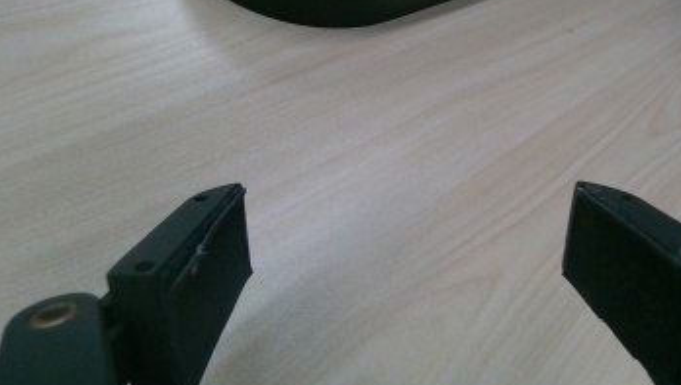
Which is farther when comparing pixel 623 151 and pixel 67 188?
pixel 623 151

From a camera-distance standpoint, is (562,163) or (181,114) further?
(562,163)

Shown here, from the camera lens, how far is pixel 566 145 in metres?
0.203

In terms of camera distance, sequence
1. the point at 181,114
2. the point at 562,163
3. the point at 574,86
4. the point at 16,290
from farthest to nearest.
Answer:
the point at 574,86
the point at 562,163
the point at 181,114
the point at 16,290

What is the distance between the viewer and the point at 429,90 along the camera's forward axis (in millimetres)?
203

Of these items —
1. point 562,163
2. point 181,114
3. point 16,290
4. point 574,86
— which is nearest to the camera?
point 16,290

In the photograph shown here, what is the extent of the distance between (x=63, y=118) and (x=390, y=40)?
148 millimetres

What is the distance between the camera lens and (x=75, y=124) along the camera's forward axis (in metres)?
0.160

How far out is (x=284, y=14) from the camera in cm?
20.3

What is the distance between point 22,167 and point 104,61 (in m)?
0.053

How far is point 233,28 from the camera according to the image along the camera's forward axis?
0.650 ft

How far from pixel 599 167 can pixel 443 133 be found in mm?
82

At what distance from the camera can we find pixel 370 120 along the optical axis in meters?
0.187

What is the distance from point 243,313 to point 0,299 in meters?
0.068

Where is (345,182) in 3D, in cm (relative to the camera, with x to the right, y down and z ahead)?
(0.2, -0.4, 17.0)

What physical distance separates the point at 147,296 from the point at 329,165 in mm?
112

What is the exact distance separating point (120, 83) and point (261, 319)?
110 millimetres

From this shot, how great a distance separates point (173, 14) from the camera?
0.195 m

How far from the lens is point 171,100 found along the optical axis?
6.80 inches

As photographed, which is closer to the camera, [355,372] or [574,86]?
[355,372]

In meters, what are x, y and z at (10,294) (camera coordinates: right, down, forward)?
(-0.096, 0.030, 0.130)

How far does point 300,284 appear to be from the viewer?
0.147 m

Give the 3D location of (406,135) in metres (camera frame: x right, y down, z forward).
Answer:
(0.029, -0.025, 0.187)
